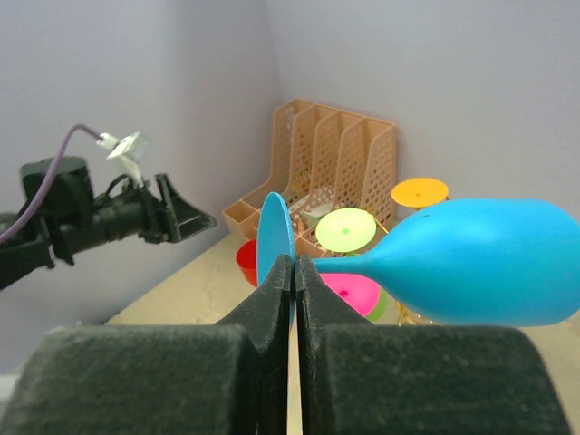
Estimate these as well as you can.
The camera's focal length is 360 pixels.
> Depth estimate for the point at (401, 178), please. In mm, please. Tell me briefly.
Looking through the camera, the point at (401, 178) is about 857mm away.
> Quick check: how far is the point at (401, 178) from the point at (220, 293), in mm? Tell me briefly.
As the crow flies, the point at (401, 178) to the point at (220, 293) is 516mm.
> At what distance from the camera does the point at (539, 302) appear, in mm? Tell me briefly.
The point at (539, 302) appears at a camera distance of 178mm.
> how far apart the point at (193, 177) and the point at (268, 307)
In mm, please. Tell me briefly.
Measured point to point, the point at (193, 177) and the point at (268, 307) are 877mm apart.
> Is the point at (215, 55) in excess of 1800mm from the lens?
Nope.
